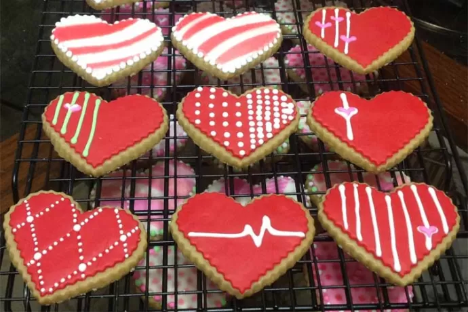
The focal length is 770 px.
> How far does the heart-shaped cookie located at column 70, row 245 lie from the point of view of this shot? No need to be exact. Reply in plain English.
From where the picture was taken, the heart-shaped cookie located at column 70, row 245 is about 46 centimeters away.
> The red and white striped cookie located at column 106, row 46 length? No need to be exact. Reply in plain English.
The longest measurement of the red and white striped cookie located at column 106, row 46 is around 8 centimeters.
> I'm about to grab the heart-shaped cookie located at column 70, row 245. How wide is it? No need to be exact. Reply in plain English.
Measured across, the heart-shaped cookie located at column 70, row 245 comes to 8 centimeters.
